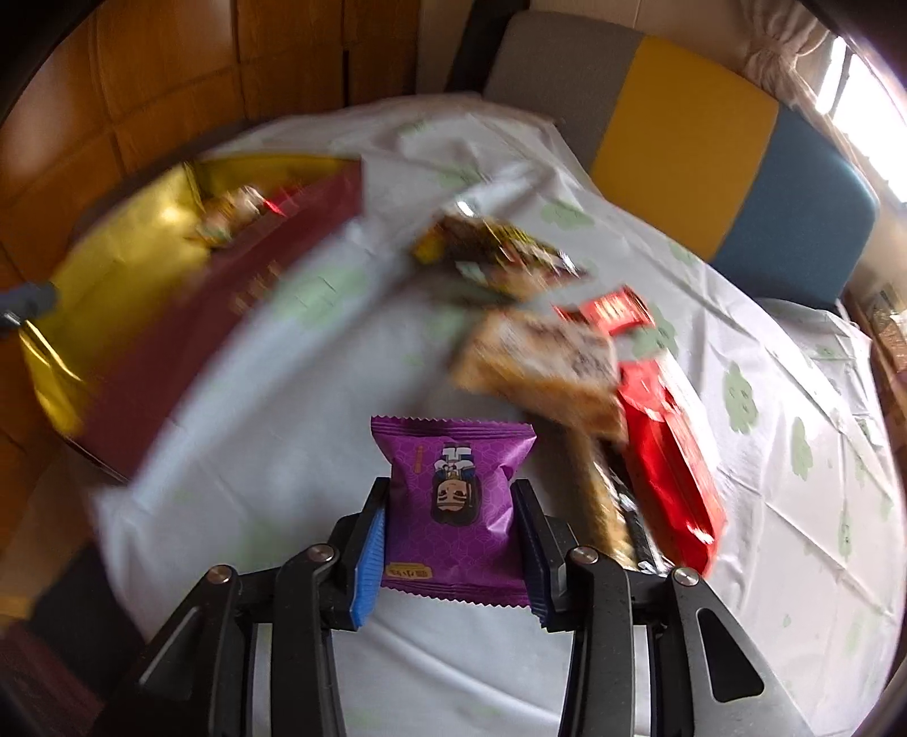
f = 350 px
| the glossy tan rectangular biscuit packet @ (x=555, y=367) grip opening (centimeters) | 7.0 |
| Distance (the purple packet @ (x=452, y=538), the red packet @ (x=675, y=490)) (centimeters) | 10.6 |
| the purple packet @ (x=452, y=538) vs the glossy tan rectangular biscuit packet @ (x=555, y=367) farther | glossy tan rectangular biscuit packet |
